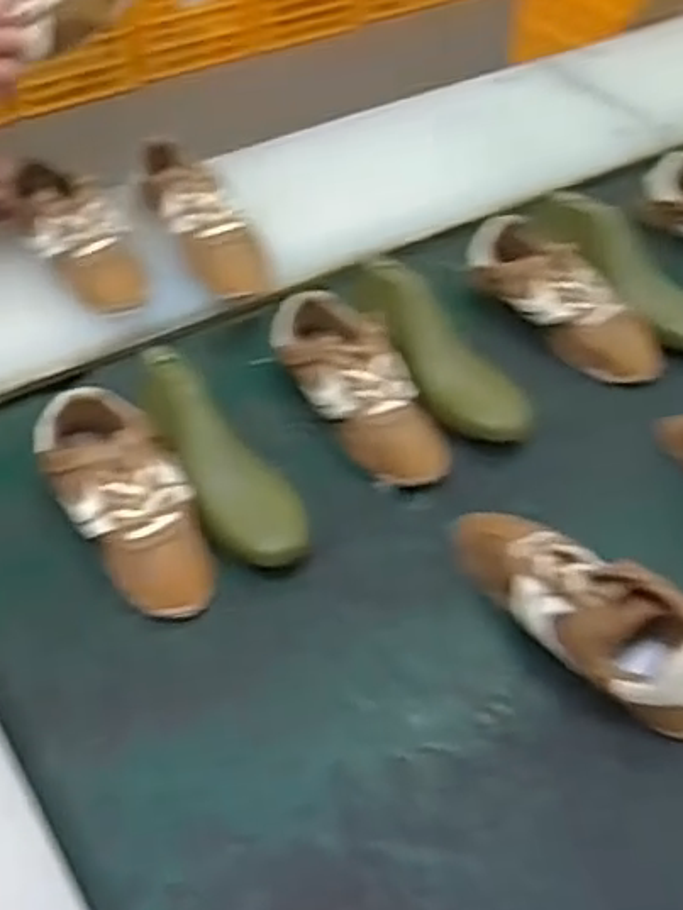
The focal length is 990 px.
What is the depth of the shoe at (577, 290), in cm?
99.1
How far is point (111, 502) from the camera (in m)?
0.786
